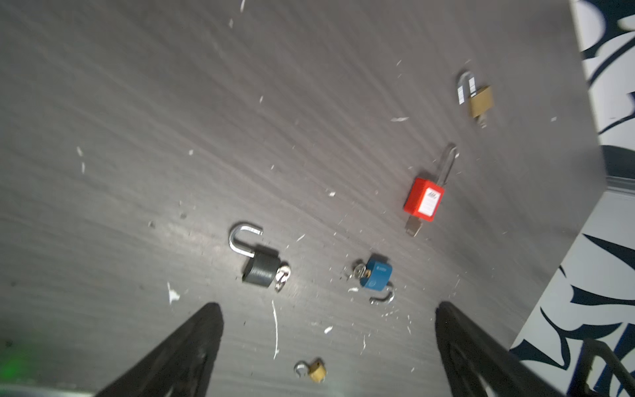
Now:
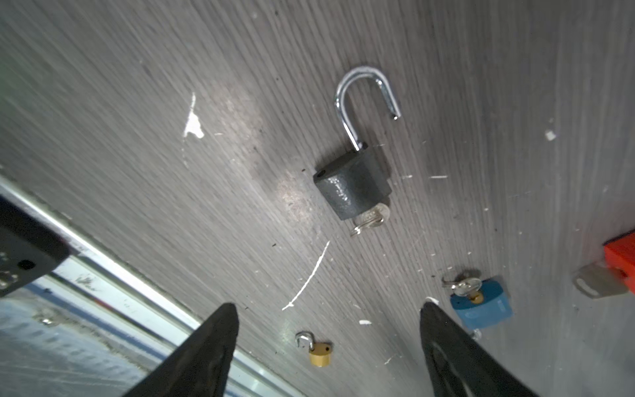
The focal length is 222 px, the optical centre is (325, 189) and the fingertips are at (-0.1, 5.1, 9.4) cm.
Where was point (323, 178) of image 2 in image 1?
[247, 275]
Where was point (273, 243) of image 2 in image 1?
[243, 323]
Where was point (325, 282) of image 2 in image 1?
[287, 323]
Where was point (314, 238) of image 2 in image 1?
[263, 304]
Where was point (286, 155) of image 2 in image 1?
[224, 278]
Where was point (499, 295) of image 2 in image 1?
[375, 263]
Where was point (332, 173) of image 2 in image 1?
[249, 269]
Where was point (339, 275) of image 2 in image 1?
[291, 313]
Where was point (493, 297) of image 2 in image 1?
[373, 267]
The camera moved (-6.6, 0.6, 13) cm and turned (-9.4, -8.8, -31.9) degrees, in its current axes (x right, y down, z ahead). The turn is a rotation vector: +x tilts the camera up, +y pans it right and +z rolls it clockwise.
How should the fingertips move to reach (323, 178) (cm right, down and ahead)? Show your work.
Match in image 1: (247, 275)
Lens distortion: small
With the camera's turn undone = (247, 275) rotated by (9.4, 8.8, 31.9) degrees = (263, 194)
Disparity in x = 263 − 323 = -60 px
Pixels from centre = 263 − 325 = -62 px
Depth = (focal length × move right − pixels from centre × move ahead) / disparity = (222 × (-6.6) − (-62) × 13) / (-60) = (-1465.2 − (-806)) / (-60) = -659.2 / (-60) = 11.0 cm
Right of the camera = (x − centre x) × depth / focal length = (323 − 325) × 11.0 / 222 = -0.1 cm
Down from the camera = (y − centre y) × depth / focal length = (178 − 189) × 11.0 / 222 = -0.5 cm
From the fingertips = (right, down, depth) − fingertips = (-0.1, -0.5, 11.0) − (-0.1, 5.1, 9.4) = (0.0, -5.6, 1.6) cm
Between the fingers? no
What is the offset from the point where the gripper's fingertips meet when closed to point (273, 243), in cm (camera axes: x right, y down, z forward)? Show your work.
Match in image 1: (243, 323)
Lens distortion: small, but non-square pixels can throw off triangulation
Estimated depth ≈ 14.5 cm
Right of the camera ≈ -3.5 cm
Down from the camera ≈ 3.3 cm
From the fingertips = (right, down, depth) − fingertips = (-3.5, 3.3, 14.5) − (-0.1, 5.1, 9.4) = (-3.4, -1.8, 5.1) cm
Between the fingers? no
